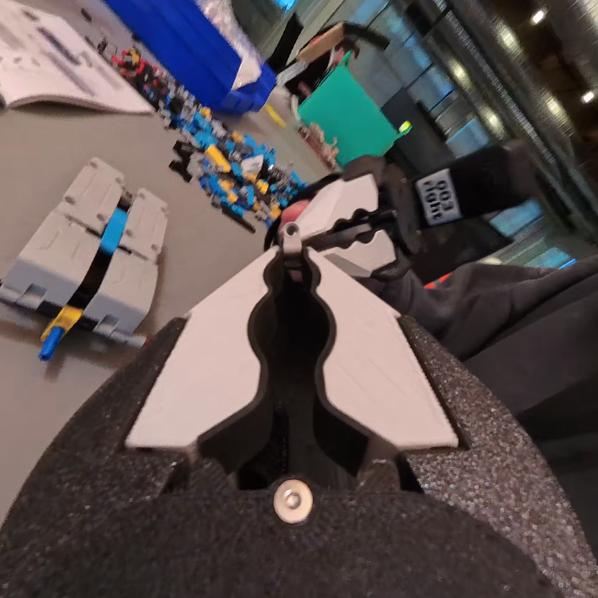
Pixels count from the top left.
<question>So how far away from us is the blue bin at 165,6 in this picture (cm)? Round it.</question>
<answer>Around 47 cm.</answer>
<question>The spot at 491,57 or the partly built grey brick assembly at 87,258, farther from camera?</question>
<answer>The spot at 491,57.</answer>
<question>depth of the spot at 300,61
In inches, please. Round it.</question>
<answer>Around 60 in.</answer>
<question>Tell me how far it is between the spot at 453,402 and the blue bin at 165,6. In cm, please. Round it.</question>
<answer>Around 64 cm.</answer>
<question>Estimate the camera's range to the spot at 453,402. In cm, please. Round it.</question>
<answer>Around 7 cm.</answer>
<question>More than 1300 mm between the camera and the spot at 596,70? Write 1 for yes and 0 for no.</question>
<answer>1</answer>
